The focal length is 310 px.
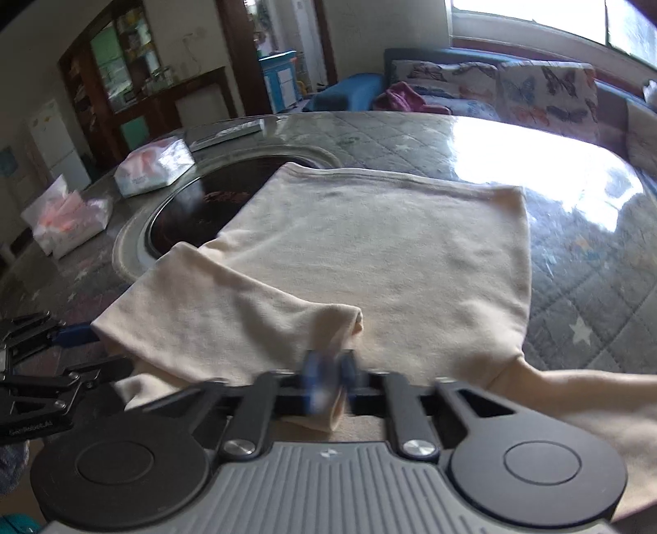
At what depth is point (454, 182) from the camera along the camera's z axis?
287 mm

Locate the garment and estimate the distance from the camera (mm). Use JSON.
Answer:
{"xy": [390, 247], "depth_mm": 233}

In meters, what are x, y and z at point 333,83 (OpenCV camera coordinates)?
(0.028, -1.380, 1.756)

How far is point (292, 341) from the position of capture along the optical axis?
0.177 m

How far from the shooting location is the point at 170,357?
18.5 centimetres

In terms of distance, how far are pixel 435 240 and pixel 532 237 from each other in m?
0.096

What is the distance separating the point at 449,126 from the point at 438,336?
406mm

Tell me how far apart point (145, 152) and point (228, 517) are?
522mm

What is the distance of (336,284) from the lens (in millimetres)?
216

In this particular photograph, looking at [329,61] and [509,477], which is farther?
[329,61]

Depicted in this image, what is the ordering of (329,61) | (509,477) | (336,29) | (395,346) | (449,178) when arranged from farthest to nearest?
1. (329,61)
2. (336,29)
3. (449,178)
4. (395,346)
5. (509,477)

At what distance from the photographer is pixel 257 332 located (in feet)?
0.620

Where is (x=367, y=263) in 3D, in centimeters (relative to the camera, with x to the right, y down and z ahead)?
(2.8, -1.6, 22.4)

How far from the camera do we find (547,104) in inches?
42.36

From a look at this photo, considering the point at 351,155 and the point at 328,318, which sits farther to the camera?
the point at 351,155

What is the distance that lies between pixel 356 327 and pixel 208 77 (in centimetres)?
250.1

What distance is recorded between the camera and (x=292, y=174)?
1.148 ft

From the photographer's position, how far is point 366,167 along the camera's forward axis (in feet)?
1.131
